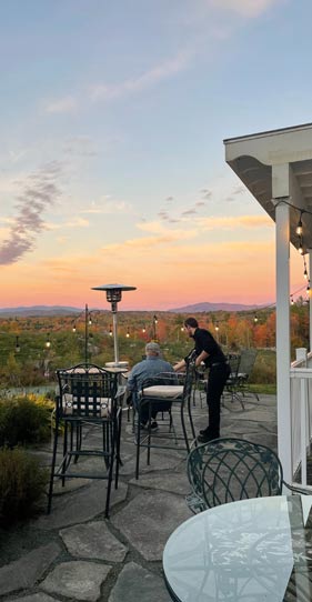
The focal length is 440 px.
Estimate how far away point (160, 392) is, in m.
4.152
